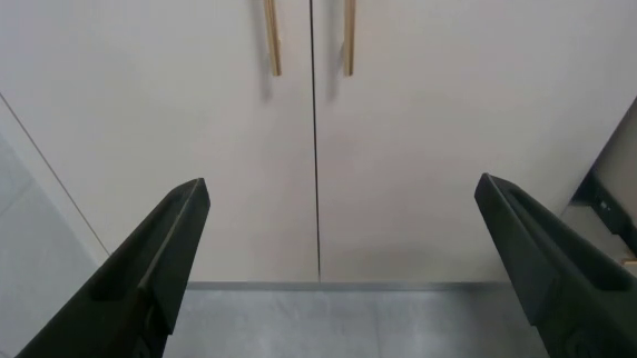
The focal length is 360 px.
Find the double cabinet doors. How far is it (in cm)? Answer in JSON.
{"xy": [319, 133], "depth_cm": 42.2}
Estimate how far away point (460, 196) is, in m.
0.50
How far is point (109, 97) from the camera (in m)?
0.39
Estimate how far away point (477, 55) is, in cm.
36.2
